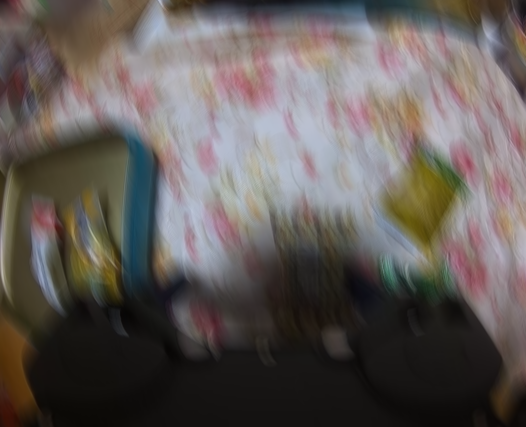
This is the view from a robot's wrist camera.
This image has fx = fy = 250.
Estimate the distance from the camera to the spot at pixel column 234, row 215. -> 16.3 cm
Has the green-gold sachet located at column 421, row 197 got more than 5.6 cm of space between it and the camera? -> yes
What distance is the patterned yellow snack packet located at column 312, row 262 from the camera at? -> 15.2 cm
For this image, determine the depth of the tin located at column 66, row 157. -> 18.9 cm
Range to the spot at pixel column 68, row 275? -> 17.6 cm
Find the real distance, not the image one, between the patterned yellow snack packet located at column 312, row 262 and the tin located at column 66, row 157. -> 25.8 cm
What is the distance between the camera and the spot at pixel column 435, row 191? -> 13.4 cm
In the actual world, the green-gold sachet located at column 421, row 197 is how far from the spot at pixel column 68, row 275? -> 30.6 cm
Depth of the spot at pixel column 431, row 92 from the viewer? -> 15.0 cm
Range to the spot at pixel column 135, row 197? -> 14.3 cm
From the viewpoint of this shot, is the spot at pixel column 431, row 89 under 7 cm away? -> no
